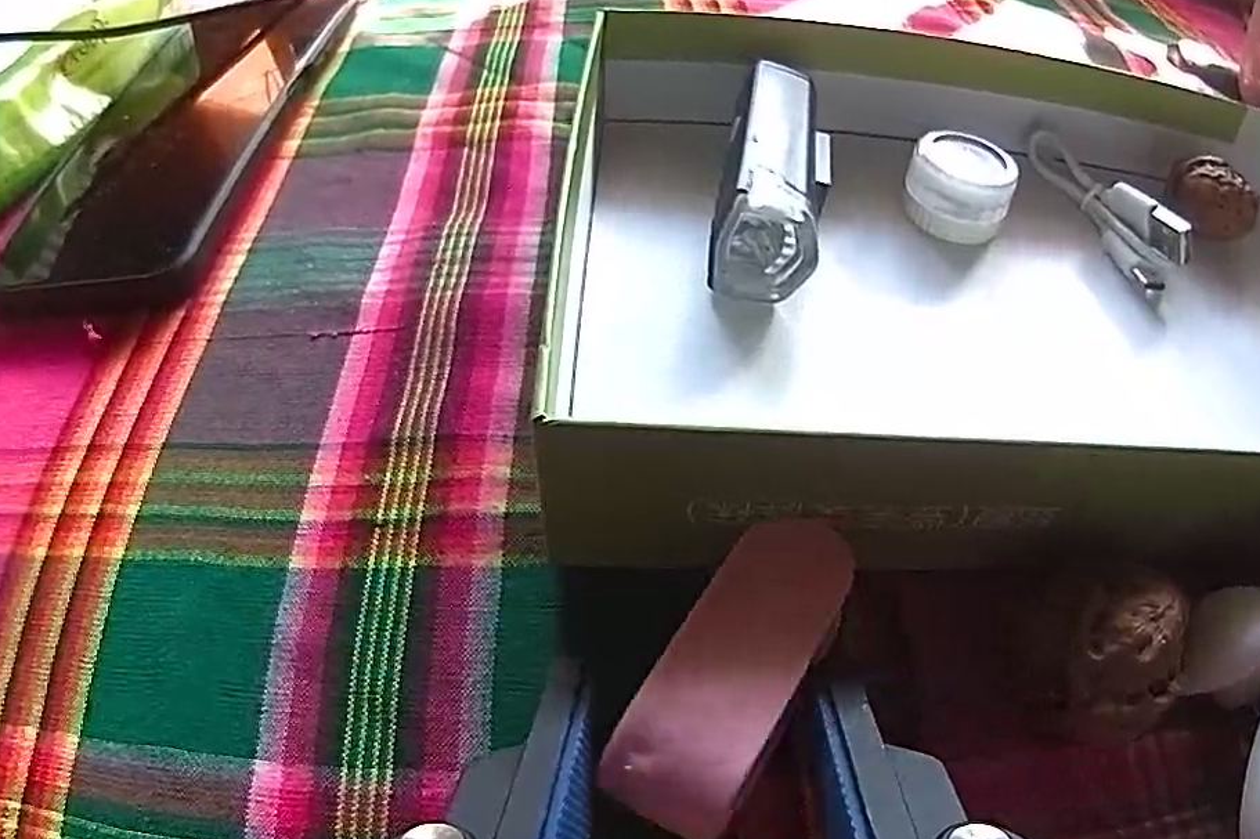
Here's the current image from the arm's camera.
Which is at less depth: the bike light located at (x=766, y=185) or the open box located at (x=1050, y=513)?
the open box
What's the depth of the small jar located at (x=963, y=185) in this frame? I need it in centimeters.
The small jar located at (x=963, y=185) sits about 19.1 centimeters away.
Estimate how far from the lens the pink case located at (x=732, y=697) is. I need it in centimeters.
It's roughly 10.7 centimeters from the lens.
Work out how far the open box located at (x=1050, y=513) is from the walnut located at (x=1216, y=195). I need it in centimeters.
Approximately 14.5 centimeters.
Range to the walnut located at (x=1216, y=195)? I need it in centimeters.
Approximately 20.3 centimeters.
